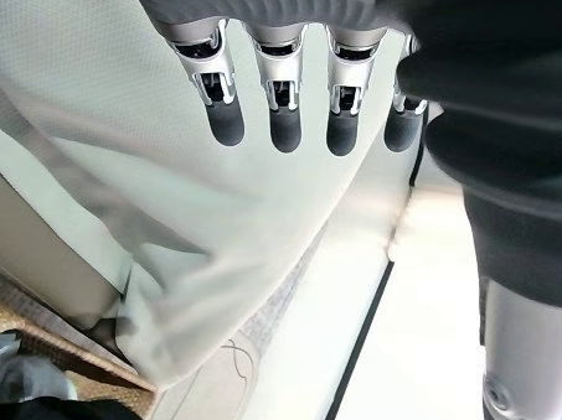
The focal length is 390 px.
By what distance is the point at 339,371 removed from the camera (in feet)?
6.537

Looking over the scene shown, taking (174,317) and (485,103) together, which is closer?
(485,103)

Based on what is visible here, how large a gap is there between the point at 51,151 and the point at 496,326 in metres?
0.372

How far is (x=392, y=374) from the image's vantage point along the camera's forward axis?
199.9cm

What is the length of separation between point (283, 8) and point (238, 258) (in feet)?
1.219

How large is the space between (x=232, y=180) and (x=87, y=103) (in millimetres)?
128

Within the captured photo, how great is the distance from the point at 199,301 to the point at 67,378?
207mm

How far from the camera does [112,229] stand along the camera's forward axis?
428 mm

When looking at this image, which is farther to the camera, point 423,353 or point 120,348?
point 423,353

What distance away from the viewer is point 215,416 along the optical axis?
43.11 inches

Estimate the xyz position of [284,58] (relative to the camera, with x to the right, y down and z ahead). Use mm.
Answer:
(1, -50, 131)

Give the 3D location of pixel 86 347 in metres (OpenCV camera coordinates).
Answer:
(-0.231, 0.165, 0.472)

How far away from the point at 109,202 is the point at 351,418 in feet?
6.381

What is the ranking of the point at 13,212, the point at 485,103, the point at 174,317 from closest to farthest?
1. the point at 485,103
2. the point at 13,212
3. the point at 174,317

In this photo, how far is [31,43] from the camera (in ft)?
0.877

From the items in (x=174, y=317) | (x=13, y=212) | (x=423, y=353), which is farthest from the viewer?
(x=423, y=353)

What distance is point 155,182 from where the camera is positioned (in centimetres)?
35.3

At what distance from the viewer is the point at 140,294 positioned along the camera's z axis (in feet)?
1.563

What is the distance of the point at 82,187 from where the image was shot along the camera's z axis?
37.8cm

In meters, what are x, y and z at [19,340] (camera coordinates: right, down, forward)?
(-0.297, 0.149, 0.456)

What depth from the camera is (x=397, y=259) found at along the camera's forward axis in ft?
7.781

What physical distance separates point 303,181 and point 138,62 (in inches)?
7.90

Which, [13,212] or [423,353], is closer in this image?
[13,212]
